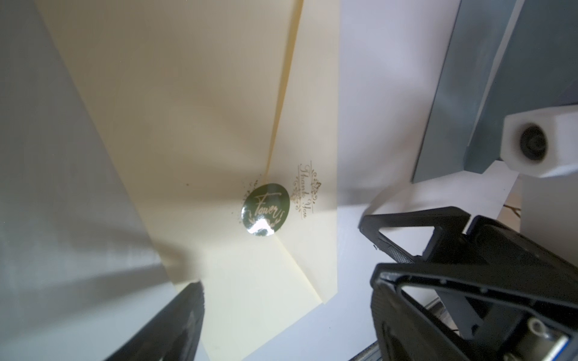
[request] If the camera fired its flash, would the round green seal catch less of that light than the cream envelope?
[reply] yes
[request] Suppose the picture is spun 180°: on which side of the cream envelope does the round green seal land, right or left?
[reply] left
[request] Scanning the gripper right-to-left across the camera view, does it line up with the cream envelope after or before crossing where it is now?
[reply] after
[request] Ranking the objects by how close they appear to the image's bottom edge, closest first, does the round green seal rank above the cream envelope?
[reply] yes
